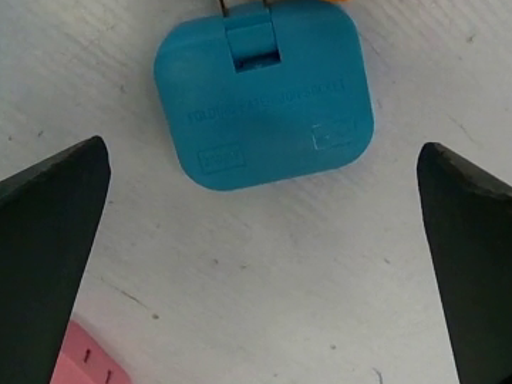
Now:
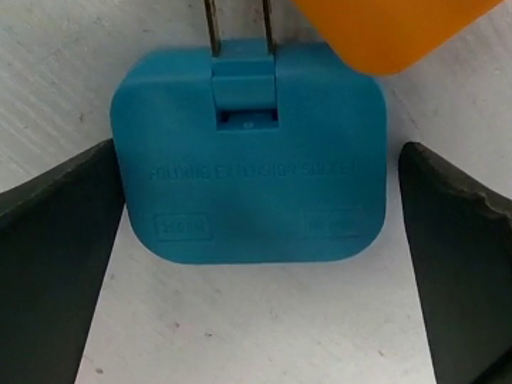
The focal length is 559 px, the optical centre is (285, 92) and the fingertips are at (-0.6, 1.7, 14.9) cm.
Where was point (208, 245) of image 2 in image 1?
[242, 170]
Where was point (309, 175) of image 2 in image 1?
[310, 97]
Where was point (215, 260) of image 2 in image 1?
[249, 183]
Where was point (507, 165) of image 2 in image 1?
[456, 80]
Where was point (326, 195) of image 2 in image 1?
[324, 111]
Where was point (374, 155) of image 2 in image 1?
[356, 73]
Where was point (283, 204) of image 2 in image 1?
[294, 124]
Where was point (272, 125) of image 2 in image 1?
[276, 63]
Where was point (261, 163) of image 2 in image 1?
[272, 94]
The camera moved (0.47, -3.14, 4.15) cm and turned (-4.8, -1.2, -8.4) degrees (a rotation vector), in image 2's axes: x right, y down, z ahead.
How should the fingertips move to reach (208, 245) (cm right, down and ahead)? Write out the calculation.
In image 1: (242, 170)
Lens distortion: small
Corrected for the turn = (242, 170) rotated by (4.8, 1.2, 8.4) degrees = (247, 117)
Parallax in y = 117 − 245 = -128 px
Pixels from centre = 117 − 92 = 25 px
Depth = (focal length × move down − pixels from centre × move ahead) / parallax = (559 × (-3.14) − 25 × 4.15) / (-128) = (-1755.26 − 103.75) / (-128) = -1859.01 / (-128) = 14.5 cm
Right of the camera = (x − centre x) × depth / focal length = (208 − 285) × 14.5 / 559 = -2.0 cm
Down from the camera = (y − centre y) × depth / focal length = (245 − 92) × 14.5 / 559 = 4.0 cm
Offset = (right, down, depth) − fingertips = (-2.0, 4.0, 14.5) − (-0.6, 1.7, 14.9) = (-1.4, 2.3, -0.4) cm
Between the fingers? maybe
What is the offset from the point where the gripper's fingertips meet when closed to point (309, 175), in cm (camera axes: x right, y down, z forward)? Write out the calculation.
In image 1: (310, 97)
Lens distortion: small
Corrected for the turn = (310, 97) rotated by (4.8, 1.2, 8.4) degrees = (324, 55)
Parallax in y = 55 − 175 = -120 px
Pixels from centre = 55 − 92 = -37 px
Depth = (focal length × move down − pixels from centre × move ahead) / parallax = (559 × (-3.14) − (-37) × 4.15) / (-120) = (-1755.26 − (-153.55)) / (-120) = -1601.71 / (-120) = 13.3 cm
Right of the camera = (x − centre x) × depth / focal length = (309 − 285) × 13.3 / 559 = 0.6 cm
Down from the camera = (y − centre y) × depth / focal length = (175 − 92) × 13.3 / 559 = 2.0 cm
Offset = (right, down, depth) − fingertips = (0.6, 2.0, 13.3) − (-0.6, 1.7, 14.9) = (1.2, 0.3, -1.6) cm
Between the fingers? yes
